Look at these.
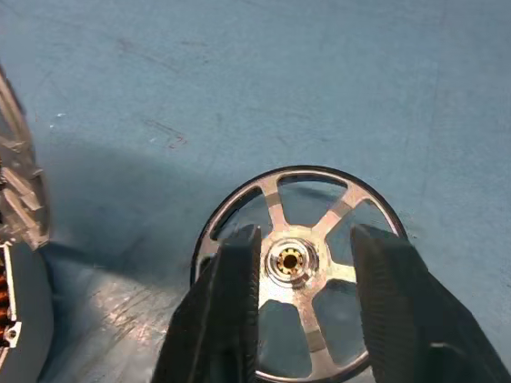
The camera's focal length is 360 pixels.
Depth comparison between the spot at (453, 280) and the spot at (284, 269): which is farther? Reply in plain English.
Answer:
The spot at (453, 280) is the more distant one.
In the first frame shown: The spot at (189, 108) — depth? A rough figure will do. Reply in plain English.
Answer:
The spot at (189, 108) sits about 8 inches away.
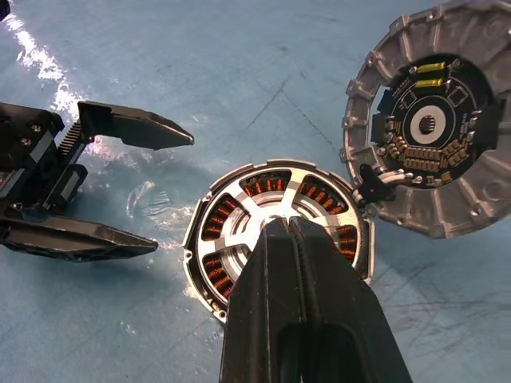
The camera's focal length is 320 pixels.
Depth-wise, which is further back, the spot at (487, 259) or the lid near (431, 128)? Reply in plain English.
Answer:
That would be the spot at (487, 259).
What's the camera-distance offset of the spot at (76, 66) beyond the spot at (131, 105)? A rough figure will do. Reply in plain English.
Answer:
2 inches.
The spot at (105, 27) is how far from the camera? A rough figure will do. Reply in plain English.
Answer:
Depth: 14 inches.
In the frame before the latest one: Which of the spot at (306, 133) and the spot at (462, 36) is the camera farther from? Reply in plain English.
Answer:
I think the spot at (462, 36).
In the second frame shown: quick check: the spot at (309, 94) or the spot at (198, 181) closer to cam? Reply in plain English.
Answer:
The spot at (198, 181) is closer.
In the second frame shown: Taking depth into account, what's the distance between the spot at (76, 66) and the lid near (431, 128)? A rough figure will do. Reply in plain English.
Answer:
Approximately 13 inches.
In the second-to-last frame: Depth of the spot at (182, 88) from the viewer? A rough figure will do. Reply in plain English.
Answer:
It's roughly 8 inches from the lens.
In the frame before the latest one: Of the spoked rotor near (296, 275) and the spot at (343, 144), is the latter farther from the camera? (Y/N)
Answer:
Y.
